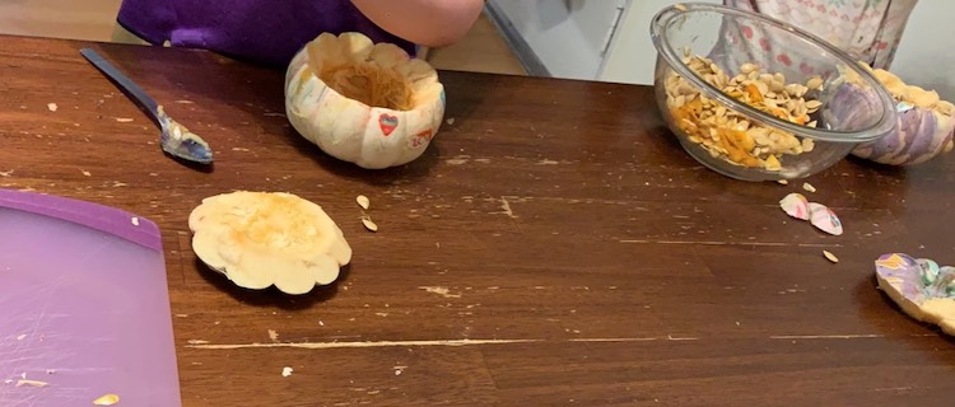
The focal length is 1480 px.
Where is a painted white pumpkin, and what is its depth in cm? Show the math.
Location: (363, 99)
Endpoints: (285, 73), (439, 127)
Span in the image = sqrt((439 - 285)**2 + (127 - 73)**2) = 163 px
Physical span ~ 14.5 cm
Depth = focal length * physical span / span in the image = 1480 * 14.5 / 163 = 131.7 cm
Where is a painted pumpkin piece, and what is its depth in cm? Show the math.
Location: (269, 241)
Endpoints: (189, 223), (350, 258)
Span in the image = sqrt((350 - 189)**2 + (258 - 223)**2) = 165 px
Physical span ~ 13.3 cm
Depth = focal length * physical span / span in the image = 1480 * 13.3 / 165 = 119.3 cm
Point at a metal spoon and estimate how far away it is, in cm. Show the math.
Location: (147, 103)
Endpoints: (83, 48), (208, 163)
Span in the image = sqrt((208 - 83)**2 + (163 - 48)**2) = 170 px
Physical span ~ 14.5 cm
Depth = focal length * physical span / span in the image = 1480 * 14.5 / 170 = 126.2 cm
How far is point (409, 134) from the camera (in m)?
1.308
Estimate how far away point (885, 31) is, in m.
1.721
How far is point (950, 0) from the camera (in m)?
1.877
